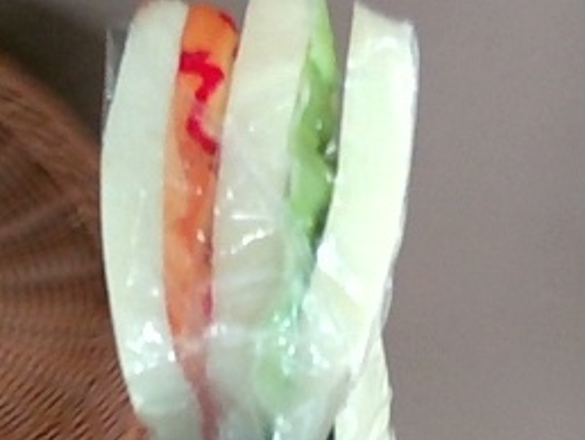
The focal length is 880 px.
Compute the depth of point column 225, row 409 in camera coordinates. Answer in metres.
0.129 metres
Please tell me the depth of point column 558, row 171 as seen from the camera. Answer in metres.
0.395 metres
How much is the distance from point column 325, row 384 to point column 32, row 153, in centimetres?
29.1 centimetres
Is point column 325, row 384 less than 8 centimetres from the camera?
No
